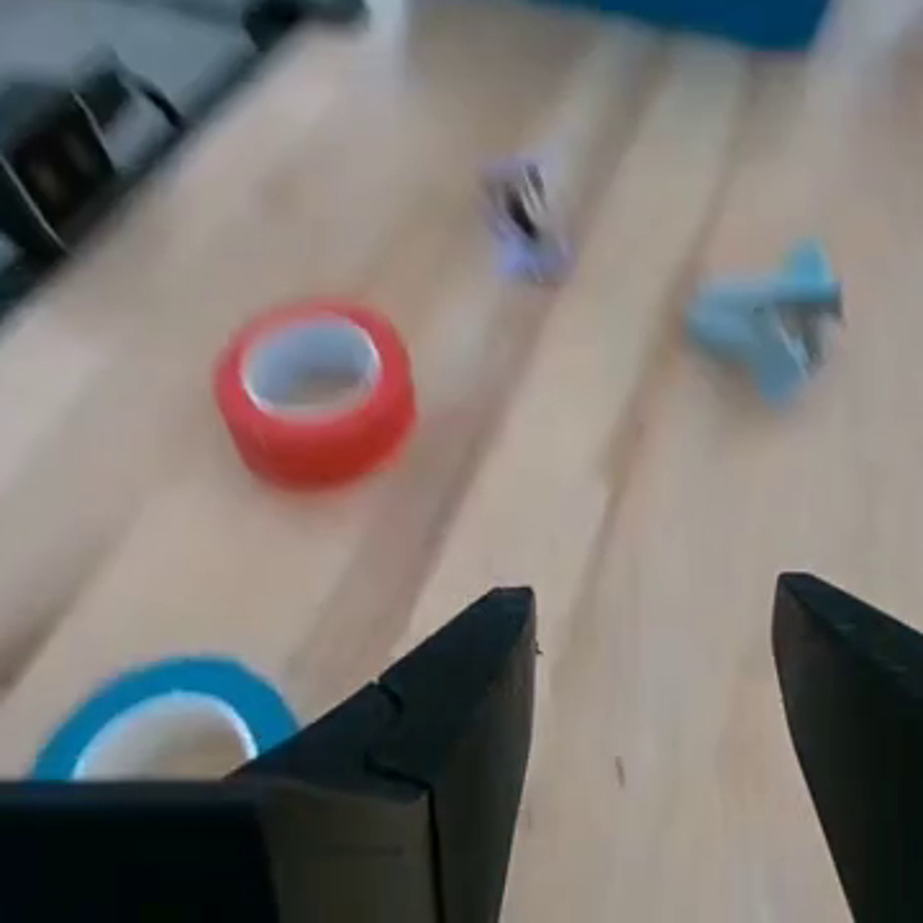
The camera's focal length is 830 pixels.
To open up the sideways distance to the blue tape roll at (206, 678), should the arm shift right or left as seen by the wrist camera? right
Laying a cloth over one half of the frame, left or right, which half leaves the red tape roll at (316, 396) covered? left
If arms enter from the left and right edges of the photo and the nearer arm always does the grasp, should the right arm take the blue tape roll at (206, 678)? no
